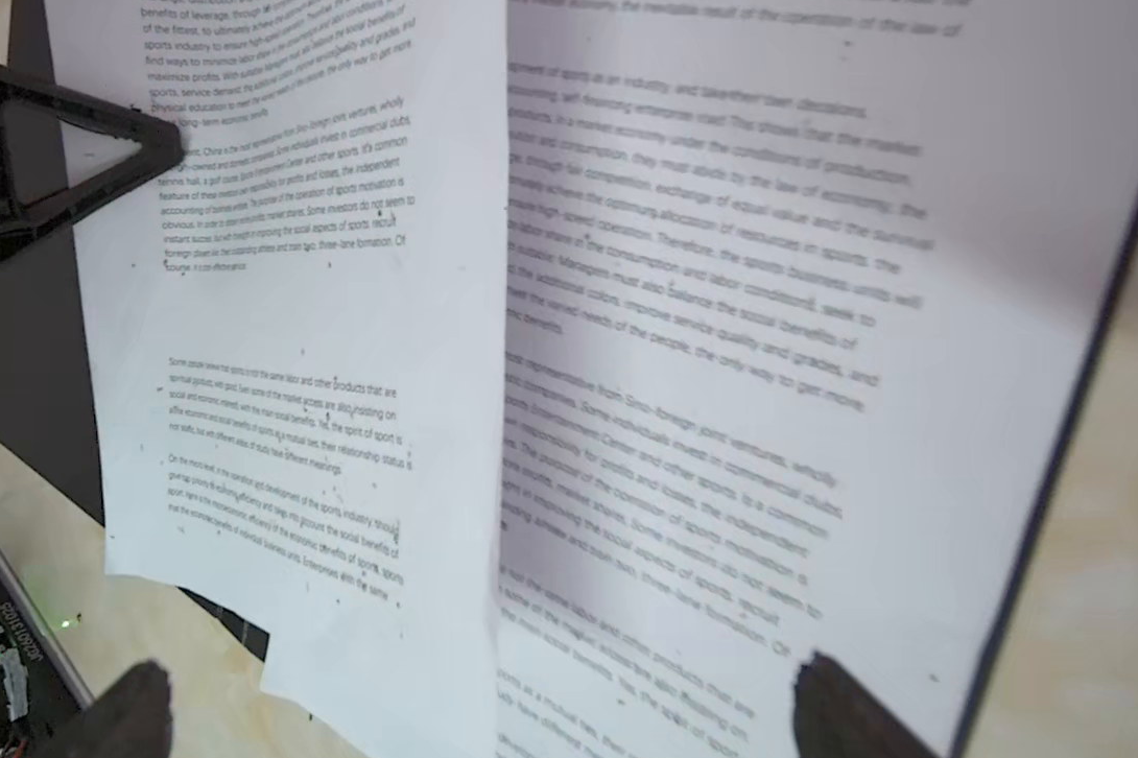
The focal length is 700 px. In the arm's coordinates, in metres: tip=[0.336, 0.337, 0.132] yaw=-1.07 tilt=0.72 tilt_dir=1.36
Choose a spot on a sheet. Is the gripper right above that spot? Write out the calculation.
Sheet: at (282, 278)
Going straight down, the gripper lands at: (701, 491)
Offset right in the picture ≈ -0.148 m
Offset up in the picture ≈ 0.055 m
Picture right, in the arm's axes = (cos(yaw), sin(yaw)) = (cos(-1.07), sin(-1.07)) = (0.480, -0.877)
Picture up, in the arm's axes = (-sin(yaw), cos(yaw)) = (0.877, 0.480)
Move = offset right * picture right + offset up * picture up = -0.148 * (0.480, -0.877) + 0.055 * (0.877, 0.480) = (-0.023, 0.156) m
Goal = tip + move = (0.336, 0.337) + (-0.023, 0.156) = (0.313, 0.493) m
Length of the move = sqrt((-0.023)^2 + 0.156^2) = 0.158 m
Lined up (within 0.02 m)? 0.158 >= 0.02, so no
